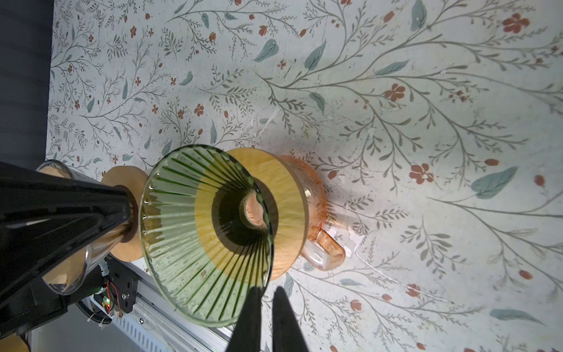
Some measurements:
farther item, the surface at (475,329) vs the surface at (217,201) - The surface at (475,329).
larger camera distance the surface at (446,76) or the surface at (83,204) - The surface at (446,76).
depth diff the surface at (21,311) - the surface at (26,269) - 17 cm.
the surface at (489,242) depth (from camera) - 19 cm.
